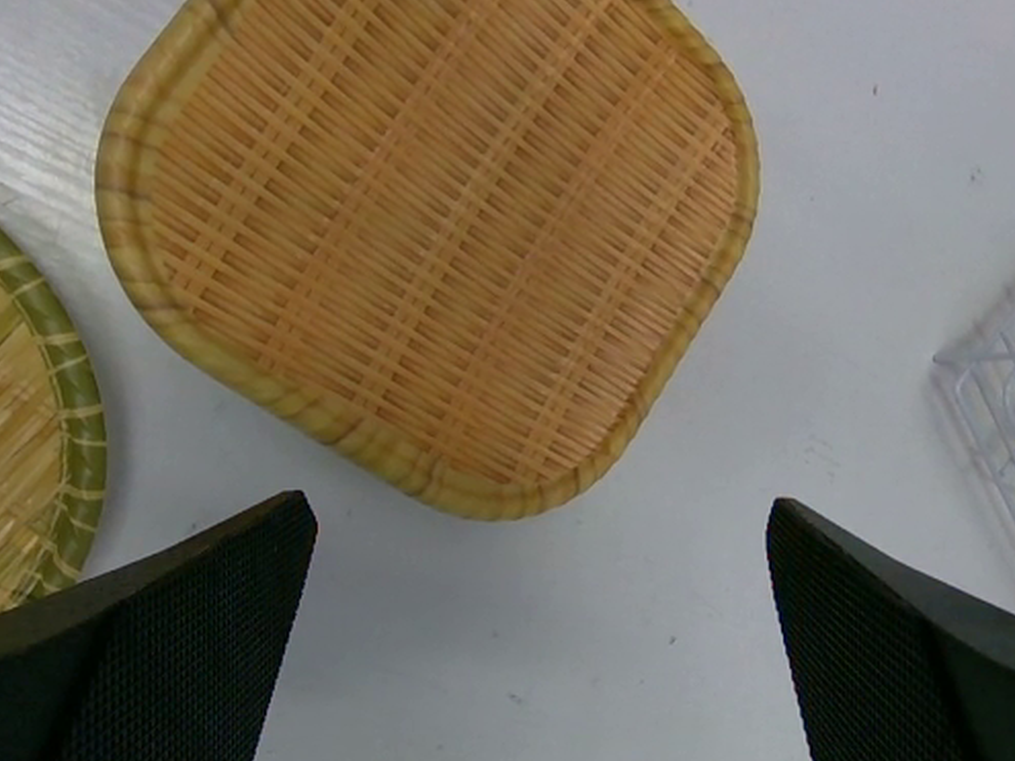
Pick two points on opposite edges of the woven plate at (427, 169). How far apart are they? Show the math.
Actual size ≈ 20.5 cm
Edge pixels: (180, 12), (698, 324)
Apparent size = √((698 − 180)² + (324 − 12)²) = 605 px
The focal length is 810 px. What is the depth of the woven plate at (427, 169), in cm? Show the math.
Depth = focal length × actual size ÷ apparent size = 810 × 20.5 ÷ 605 = 27.4 cm
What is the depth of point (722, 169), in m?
0.319
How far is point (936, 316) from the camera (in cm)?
40.6
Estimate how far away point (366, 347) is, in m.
0.268
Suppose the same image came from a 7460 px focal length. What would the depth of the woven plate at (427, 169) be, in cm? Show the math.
Depth = focal length × actual size ÷ apparent size = 7460 × 20.5 ÷ 605 = 252.8 cm
